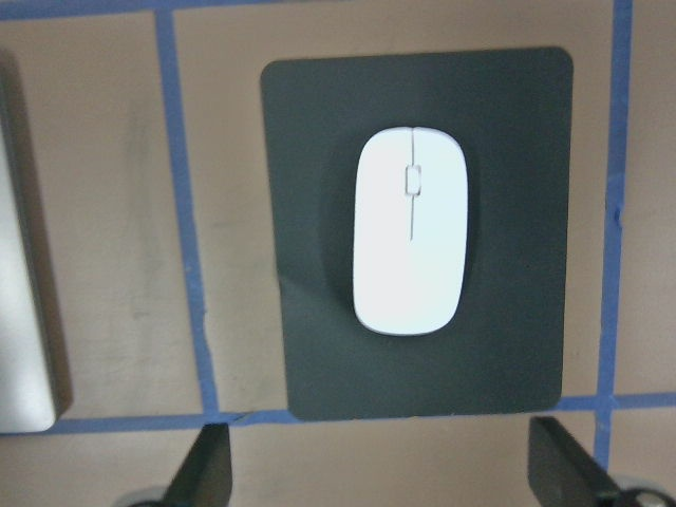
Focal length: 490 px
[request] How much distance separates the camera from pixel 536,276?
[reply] 0.274 meters
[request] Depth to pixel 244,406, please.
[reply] 0.290 meters
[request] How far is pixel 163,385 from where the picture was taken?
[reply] 0.288 meters
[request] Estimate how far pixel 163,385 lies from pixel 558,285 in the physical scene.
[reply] 0.233 meters
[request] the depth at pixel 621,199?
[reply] 0.266 meters
